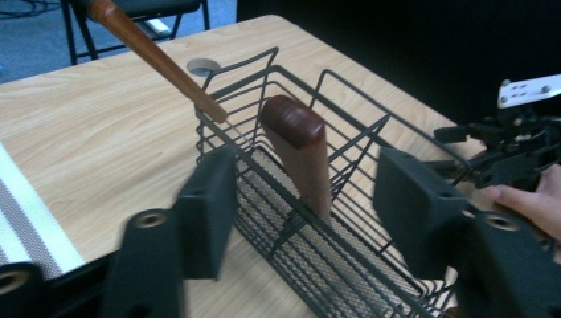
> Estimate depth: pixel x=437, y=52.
About 1105 millimetres.
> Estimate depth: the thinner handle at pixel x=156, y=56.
About 138 millimetres.
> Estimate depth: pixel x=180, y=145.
About 324 millimetres.
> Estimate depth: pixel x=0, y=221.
About 234 millimetres.
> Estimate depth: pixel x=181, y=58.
About 434 millimetres.
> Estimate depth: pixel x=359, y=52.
About 1367 millimetres.
